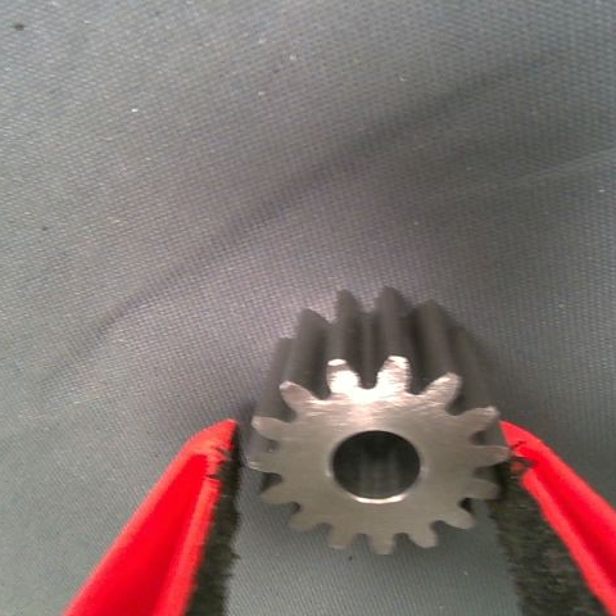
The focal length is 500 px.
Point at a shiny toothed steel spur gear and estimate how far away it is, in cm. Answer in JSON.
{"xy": [333, 426], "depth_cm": 7.4}
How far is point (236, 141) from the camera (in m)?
0.081
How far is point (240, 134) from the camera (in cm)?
8.0
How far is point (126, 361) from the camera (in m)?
0.103
